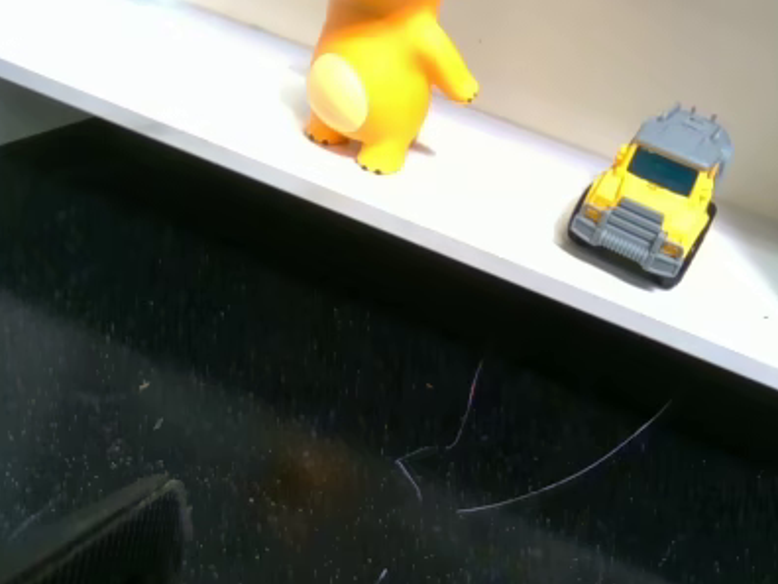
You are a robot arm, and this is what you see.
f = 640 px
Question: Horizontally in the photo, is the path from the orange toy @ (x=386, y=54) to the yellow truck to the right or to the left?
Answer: right

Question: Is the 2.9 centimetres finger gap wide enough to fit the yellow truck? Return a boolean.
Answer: false

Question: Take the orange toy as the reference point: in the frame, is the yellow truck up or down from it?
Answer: down

